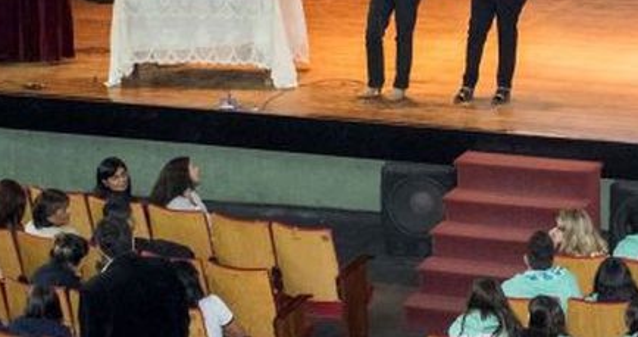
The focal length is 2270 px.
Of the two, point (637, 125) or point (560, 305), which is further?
point (637, 125)

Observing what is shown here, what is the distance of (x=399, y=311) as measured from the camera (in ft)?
37.7

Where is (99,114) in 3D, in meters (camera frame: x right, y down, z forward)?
(-1.26, -0.31, 13.16)

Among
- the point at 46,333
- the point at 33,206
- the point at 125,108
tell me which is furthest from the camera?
the point at 125,108

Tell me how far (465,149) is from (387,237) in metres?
0.65

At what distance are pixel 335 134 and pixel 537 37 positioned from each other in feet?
9.18

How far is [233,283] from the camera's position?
10079 mm

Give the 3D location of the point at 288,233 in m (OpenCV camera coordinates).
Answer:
(-0.14, 0.30, 10.52)

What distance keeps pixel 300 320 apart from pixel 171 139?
3.03 meters

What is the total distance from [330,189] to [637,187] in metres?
2.07

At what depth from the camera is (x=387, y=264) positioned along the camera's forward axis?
482 inches

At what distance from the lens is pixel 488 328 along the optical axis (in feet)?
29.6

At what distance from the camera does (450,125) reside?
12.3 meters

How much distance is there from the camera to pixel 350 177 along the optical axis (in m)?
13.1

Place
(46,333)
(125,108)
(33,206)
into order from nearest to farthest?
1. (46,333)
2. (33,206)
3. (125,108)

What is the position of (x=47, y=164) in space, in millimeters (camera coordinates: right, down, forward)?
(-1635, -27, 13827)

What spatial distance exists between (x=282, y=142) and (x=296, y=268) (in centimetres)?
214

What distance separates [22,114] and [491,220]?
3119 mm

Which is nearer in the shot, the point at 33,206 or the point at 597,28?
the point at 33,206

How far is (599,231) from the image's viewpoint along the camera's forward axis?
1161 centimetres

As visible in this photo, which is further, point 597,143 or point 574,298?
point 597,143

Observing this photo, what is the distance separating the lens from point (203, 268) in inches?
402

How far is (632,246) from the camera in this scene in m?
10.3
